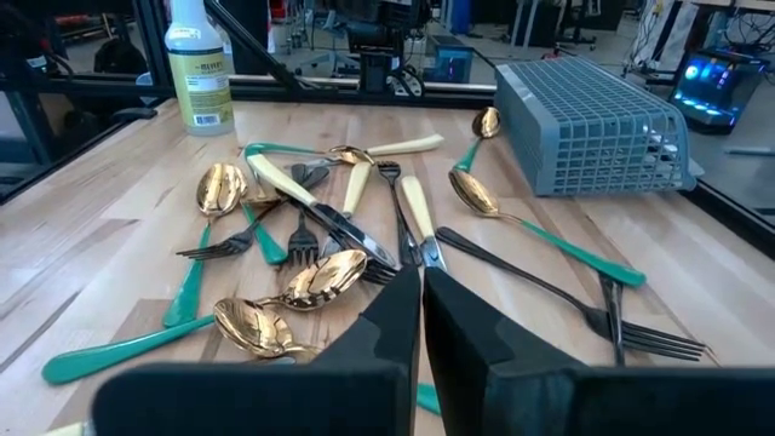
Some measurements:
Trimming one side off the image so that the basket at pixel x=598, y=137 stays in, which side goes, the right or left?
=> Left
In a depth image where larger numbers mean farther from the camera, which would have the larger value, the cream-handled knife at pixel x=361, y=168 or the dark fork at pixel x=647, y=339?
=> The cream-handled knife
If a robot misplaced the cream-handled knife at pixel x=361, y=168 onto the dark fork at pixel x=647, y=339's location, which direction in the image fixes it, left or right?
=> Left
